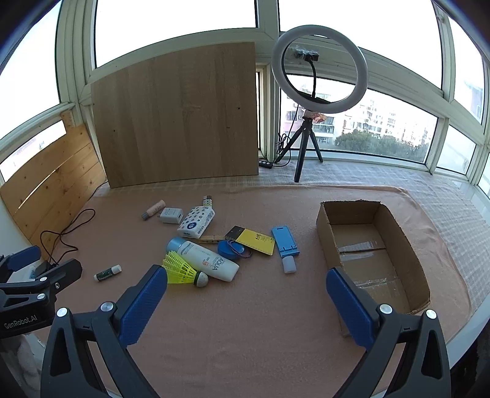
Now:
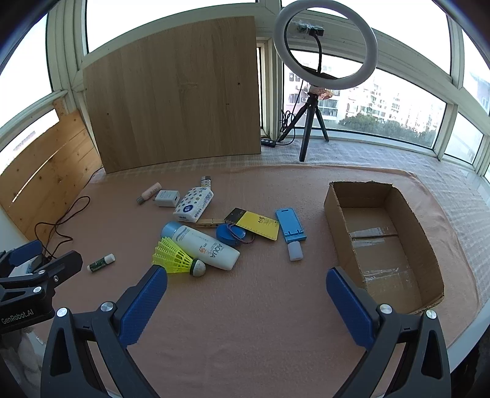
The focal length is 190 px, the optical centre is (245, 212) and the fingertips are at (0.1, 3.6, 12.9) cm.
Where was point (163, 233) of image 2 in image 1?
[168, 247]
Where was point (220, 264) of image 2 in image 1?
[222, 275]
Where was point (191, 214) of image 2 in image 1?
[195, 231]
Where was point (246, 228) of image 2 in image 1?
[245, 244]
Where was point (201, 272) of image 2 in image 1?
[203, 283]
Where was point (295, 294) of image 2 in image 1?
[289, 302]
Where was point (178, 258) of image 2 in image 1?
[183, 270]
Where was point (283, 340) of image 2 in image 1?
[279, 343]
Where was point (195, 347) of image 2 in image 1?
[197, 350]
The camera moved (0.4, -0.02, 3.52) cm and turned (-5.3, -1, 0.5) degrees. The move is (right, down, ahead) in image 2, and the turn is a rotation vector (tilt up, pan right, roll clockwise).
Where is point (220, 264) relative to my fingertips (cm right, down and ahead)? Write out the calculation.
Match in image 1: (222, 275)
Lens distortion: small
With the camera's turn undone = (222, 275) rotated by (5.3, 1, -0.5) degrees = (226, 256)
Parallax in y = 256 - 264 = -8 px, too small to triangulate
Depth by eye ≈ 27.7 cm
Right of the camera ≈ -3.8 cm
Down from the camera ≈ 7.7 cm
Offset = (right, down, depth) - fingertips = (-3.8, 7.7, 27.7) - (0.1, 3.6, 12.9) = (-3.9, 4.1, 14.8) cm
Between the fingers? no
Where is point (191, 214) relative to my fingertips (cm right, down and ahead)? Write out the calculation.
Match in image 1: (195, 231)
Lens distortion: small
With the camera's turn undone = (195, 231) rotated by (5.3, 1, -0.5) degrees = (199, 214)
Parallax in x = 199 - 191 = 8 px, too small to triangulate
Depth by eye ≈ 32.9 cm
Right of the camera ≈ -9.7 cm
Down from the camera ≈ 0.3 cm
Offset = (right, down, depth) - fingertips = (-9.7, 0.3, 32.9) - (0.1, 3.6, 12.9) = (-9.8, -3.3, 20.0) cm
Between the fingers? no
